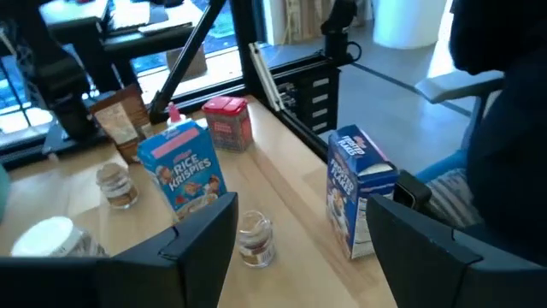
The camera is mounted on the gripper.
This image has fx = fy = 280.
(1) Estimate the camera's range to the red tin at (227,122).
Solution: That's 0.448 m.
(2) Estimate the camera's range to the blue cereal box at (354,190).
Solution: That's 0.252 m.
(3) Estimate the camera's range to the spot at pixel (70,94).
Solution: That's 0.478 m.
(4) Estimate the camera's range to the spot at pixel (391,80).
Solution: That's 2.459 m.
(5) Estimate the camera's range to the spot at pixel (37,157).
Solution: That's 0.513 m.
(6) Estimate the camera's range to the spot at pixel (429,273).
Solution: That's 0.069 m.
